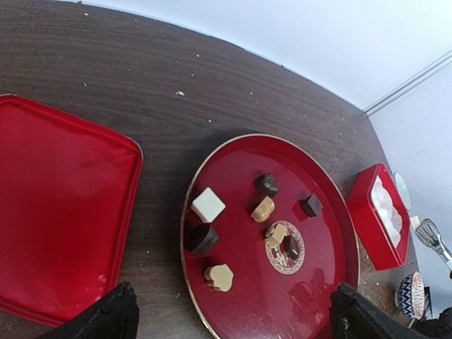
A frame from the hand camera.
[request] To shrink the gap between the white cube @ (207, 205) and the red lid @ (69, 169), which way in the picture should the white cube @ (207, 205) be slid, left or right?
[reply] left
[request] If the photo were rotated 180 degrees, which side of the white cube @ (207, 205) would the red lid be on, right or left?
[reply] right
